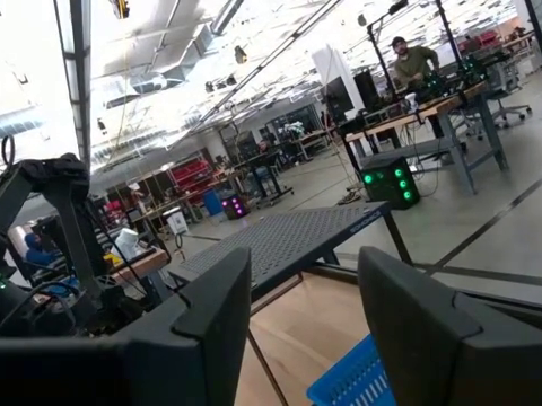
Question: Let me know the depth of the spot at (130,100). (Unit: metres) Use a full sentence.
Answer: The image puts the spot at (130,100) at a depth of 4.59 m.

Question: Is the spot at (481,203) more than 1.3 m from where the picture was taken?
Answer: Yes.

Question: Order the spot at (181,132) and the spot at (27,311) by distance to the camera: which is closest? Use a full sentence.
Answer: In the depth comparison of the spot at (181,132) and the spot at (27,311), the closer one is the spot at (27,311).

